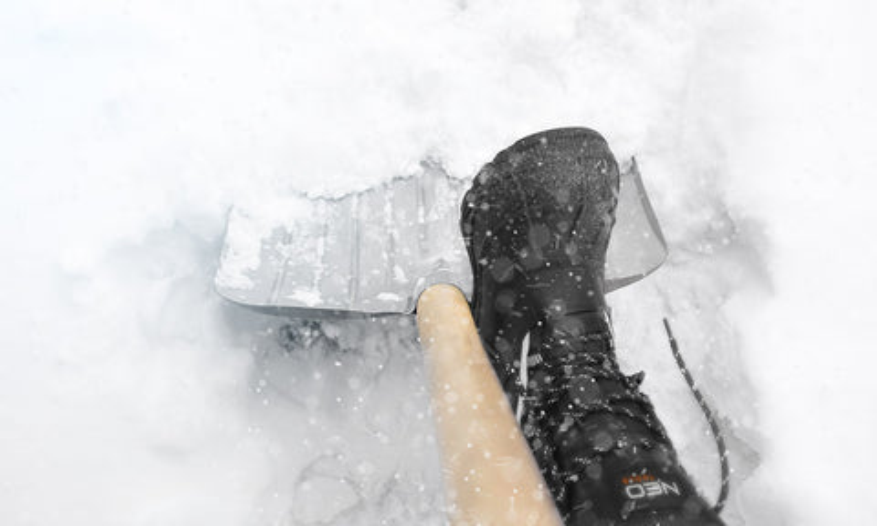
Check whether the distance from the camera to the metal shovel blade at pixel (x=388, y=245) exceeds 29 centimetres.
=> yes
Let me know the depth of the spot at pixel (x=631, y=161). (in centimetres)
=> The camera is separated from the spot at pixel (x=631, y=161) by 74.3 centimetres.
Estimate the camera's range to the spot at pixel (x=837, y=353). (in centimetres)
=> The distance from the camera to the spot at pixel (x=837, y=353) is 67.1 centimetres.
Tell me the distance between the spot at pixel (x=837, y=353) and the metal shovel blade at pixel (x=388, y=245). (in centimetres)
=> The spot at pixel (x=837, y=353) and the metal shovel blade at pixel (x=388, y=245) are 37.6 centimetres apart.
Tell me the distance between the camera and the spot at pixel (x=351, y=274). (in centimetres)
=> As far as I can tell, the spot at pixel (x=351, y=274) is 68.8 centimetres from the camera.
